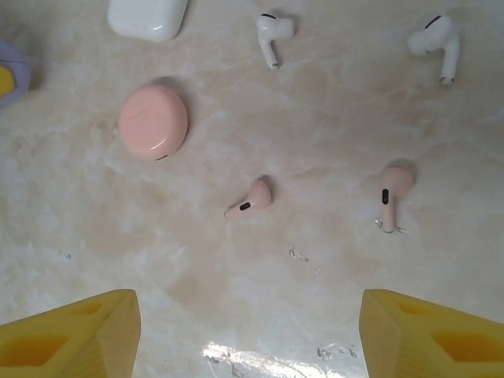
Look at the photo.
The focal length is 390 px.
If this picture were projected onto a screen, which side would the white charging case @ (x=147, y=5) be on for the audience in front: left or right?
left

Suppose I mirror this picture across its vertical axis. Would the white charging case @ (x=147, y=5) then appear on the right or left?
right

